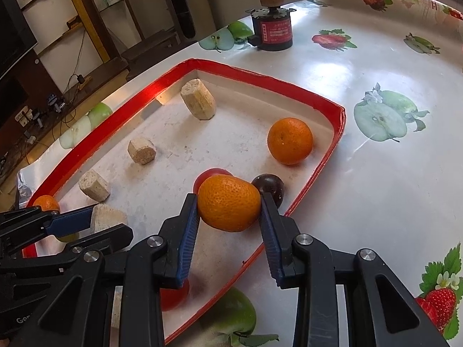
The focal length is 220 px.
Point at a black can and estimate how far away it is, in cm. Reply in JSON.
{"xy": [273, 30], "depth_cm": 27.2}
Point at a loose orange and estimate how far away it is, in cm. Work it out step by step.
Location: (290, 141)
Edges: (273, 157), (306, 124)
Size in pixels = sqrt((306 - 273)**2 + (157 - 124)**2) = 47 px
Real size ~ 3.5 cm
Depth = focal length * real size / size in pixels = 220 * 3.5 / 47 = 16.4 cm
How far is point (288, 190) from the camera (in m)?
0.155
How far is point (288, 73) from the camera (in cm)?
25.2
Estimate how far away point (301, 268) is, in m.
0.067
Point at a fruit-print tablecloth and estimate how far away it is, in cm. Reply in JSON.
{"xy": [381, 201], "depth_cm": 12.9}
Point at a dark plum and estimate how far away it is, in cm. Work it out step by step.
Location: (269, 187)
Edges: (259, 175), (283, 197)
Size in pixels = sqrt((283 - 259)**2 + (197 - 175)**2) = 33 px
Real size ~ 2.2 cm
Depth = focal length * real size / size in pixels = 220 * 2.2 / 33 = 14.7 cm
